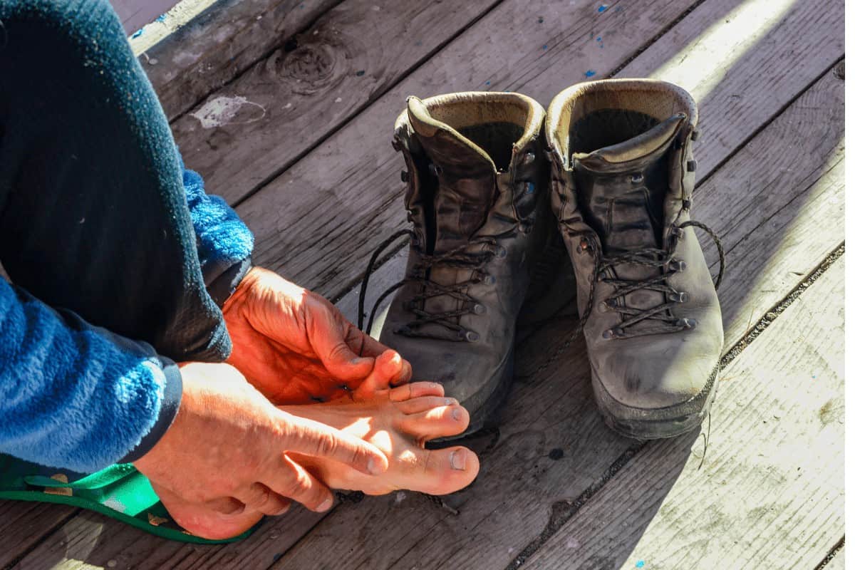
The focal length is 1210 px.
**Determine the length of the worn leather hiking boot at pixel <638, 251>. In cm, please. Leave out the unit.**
30.0

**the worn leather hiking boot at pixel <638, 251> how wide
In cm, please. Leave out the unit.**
12.1

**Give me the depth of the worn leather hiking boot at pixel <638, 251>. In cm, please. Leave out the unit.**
101.2

